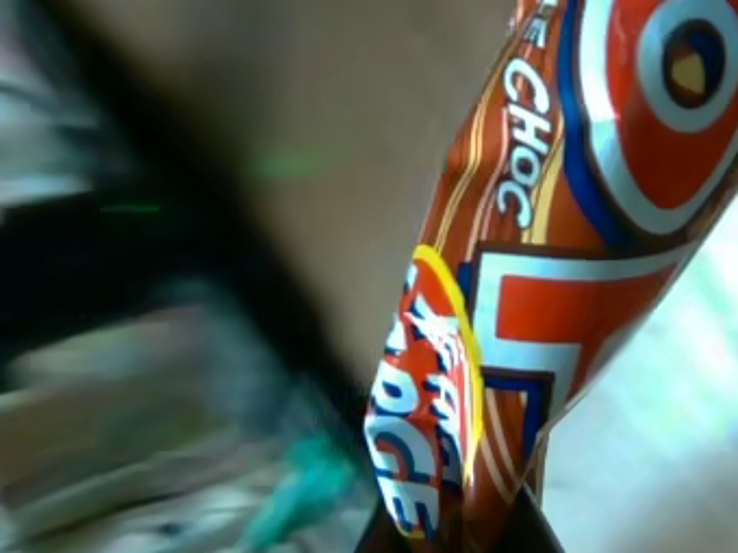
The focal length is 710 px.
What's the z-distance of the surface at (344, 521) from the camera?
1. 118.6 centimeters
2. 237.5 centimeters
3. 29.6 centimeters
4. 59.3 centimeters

3

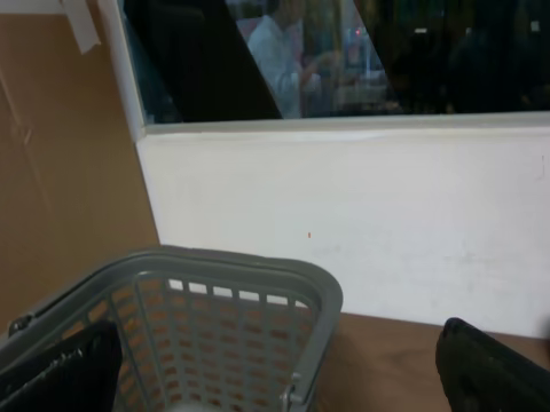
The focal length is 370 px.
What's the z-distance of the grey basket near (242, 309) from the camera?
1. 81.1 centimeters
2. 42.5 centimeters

2

